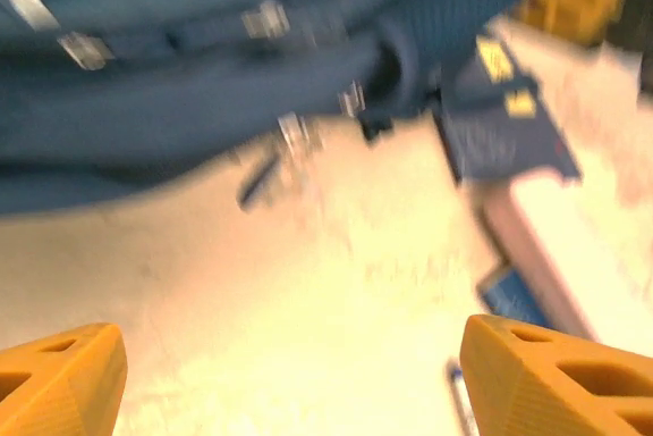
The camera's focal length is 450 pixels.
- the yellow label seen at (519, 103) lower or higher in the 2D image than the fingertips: higher
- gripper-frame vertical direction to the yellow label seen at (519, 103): down
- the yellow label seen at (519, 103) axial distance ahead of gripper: 36 cm
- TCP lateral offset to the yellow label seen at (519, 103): right 23 cm
